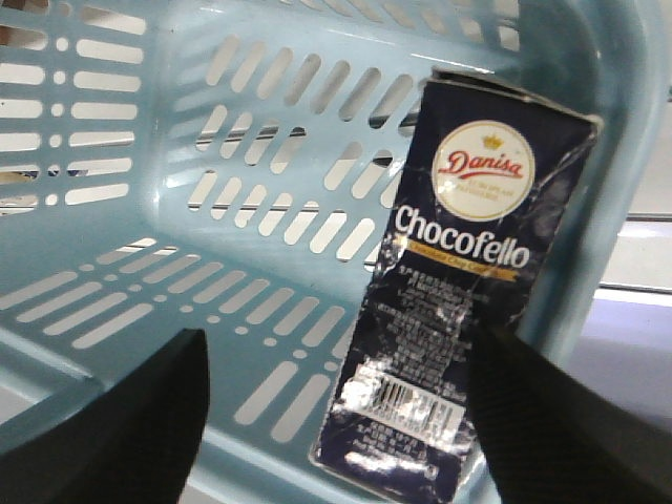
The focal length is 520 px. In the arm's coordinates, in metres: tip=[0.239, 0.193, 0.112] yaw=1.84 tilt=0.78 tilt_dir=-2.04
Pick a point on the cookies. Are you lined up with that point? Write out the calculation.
Cookies: pixel (462, 305)
Going straight down, the gripper lands at: (381, 357)
Gap right in the image ≈ 0.021 m
Gap up in the image ≈ 0.014 m
Image right, in the arm's axes = (cos(yaw), sin(yaw)) = (cos(1.84), sin(1.84)) = (-0.266, 0.964)
Image up, in the arm's axes = (-sin(yaw), cos(yaw)) = (-0.964, -0.266)
Move = gap right · image right + gap up · image up = 0.021 · (-0.266, 0.964) + 0.014 · (-0.964, -0.266) = (-0.019, 0.017) m
Goal = tip + move = (0.239, 0.193) + (-0.019, 0.017) = (0.220, 0.210) m
Distance to move = √((-0.019)² + 0.017²) = 0.025 m
Lined up (within 0.02 m)? 0.025 ≥ 0.02, so no
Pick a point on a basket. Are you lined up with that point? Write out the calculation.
Basket: pixel (159, 264)
Going straight down, the gripper lands at: (381, 357)
Gap right in the image ≈ -0.194 m
Gap up in the image ≈ 0.035 m
Image right, in the arm's axes = (cos(yaw), sin(yaw)) = (cos(1.84), sin(1.84)) = (-0.266, 0.964)
Image up, in the arm's axes = (-sin(yaw), cos(yaw)) = (-0.964, -0.266)
Move = gap right · image right + gap up · image up = -0.194 · (-0.266, 0.964) + 0.035 · (-0.964, -0.266) = (0.018, -0.196) m
Goal = tip + move = (0.239, 0.193) + (0.018, -0.196) = (0.257, -0.003) m
Distance to move = √(0.018² + (-0.196)²) = 0.197 m
Lined up (within 0.02 m)? 0.197 ≥ 0.02, so no
